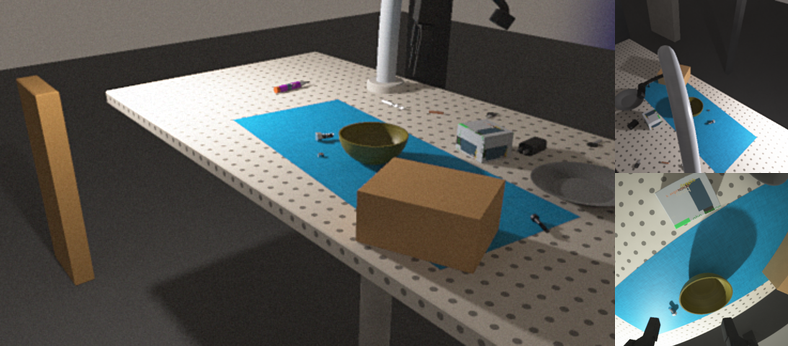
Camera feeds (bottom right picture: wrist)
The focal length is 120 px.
In this image, the depth of the bowl at pixel (705, 293) is roughly 0.308 metres.
The bolt at pixel (672, 311) is at a depth of 0.316 metres.
The camera is separated from the box at pixel (688, 198) by 0.152 metres.
